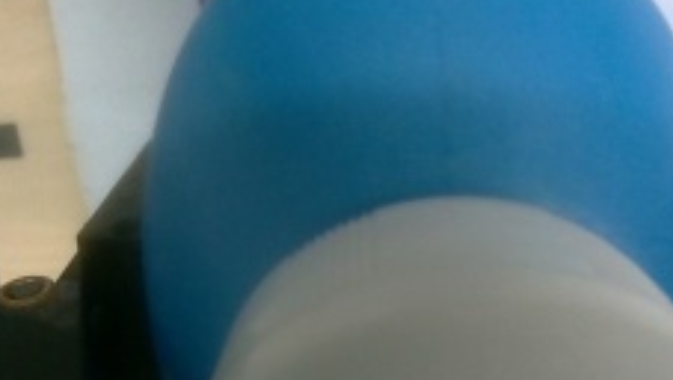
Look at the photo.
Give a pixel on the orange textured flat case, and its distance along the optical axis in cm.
I can't find the orange textured flat case in this picture.
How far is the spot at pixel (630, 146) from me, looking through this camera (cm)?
I'd say 8.2 cm.
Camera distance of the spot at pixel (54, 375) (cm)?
Estimated at 7.2 cm.
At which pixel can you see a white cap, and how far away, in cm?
(481, 378), 5.5 cm
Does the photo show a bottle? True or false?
true
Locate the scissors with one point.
I'd need a view that shows the scissors, and this one doesn't.
